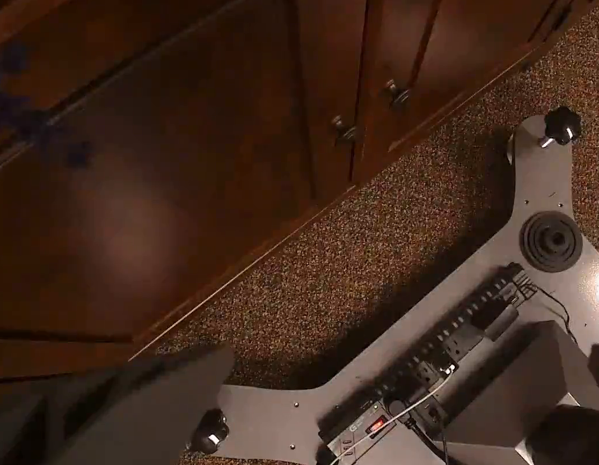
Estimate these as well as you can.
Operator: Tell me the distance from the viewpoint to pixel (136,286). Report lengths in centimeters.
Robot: 56.9 centimeters, roughly.
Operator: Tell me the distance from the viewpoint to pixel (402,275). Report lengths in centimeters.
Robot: 93.2 centimeters, roughly.
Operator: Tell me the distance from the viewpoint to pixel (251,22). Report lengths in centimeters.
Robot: 30.1 centimeters, roughly.
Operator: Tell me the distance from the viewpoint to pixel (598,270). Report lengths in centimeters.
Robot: 82.3 centimeters, roughly.
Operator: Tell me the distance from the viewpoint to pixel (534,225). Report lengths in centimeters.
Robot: 83.6 centimeters, roughly.
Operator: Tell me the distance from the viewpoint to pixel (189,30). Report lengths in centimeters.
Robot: 27.3 centimeters, roughly.
